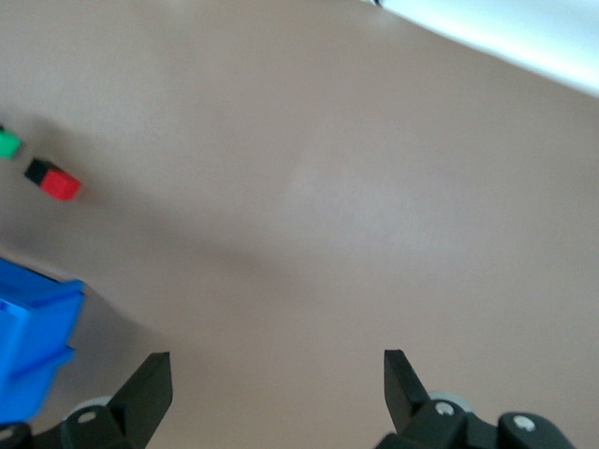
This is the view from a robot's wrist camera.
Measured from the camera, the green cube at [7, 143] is 594 mm away.
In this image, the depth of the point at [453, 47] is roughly 564 mm.
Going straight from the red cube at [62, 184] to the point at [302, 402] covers 522 mm.
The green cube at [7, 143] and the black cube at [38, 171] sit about 83 mm from each other.
